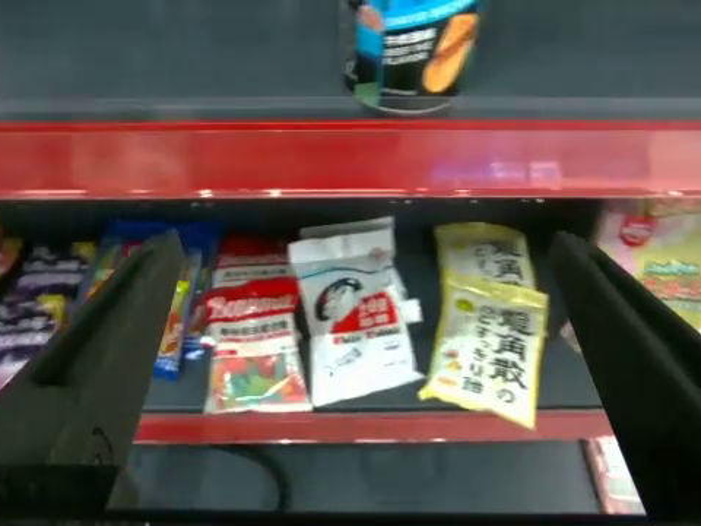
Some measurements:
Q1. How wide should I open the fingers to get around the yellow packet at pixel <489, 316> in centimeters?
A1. 12.5

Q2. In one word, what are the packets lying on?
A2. Shelf

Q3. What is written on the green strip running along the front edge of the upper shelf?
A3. The strip along the front of the upper shelf is red, not green, and no writing can be seen on it.

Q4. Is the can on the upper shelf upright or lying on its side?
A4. Upright

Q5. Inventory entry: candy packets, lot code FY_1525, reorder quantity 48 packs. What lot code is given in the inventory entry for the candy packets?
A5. The lot code given for the candy packets is FY_1525.

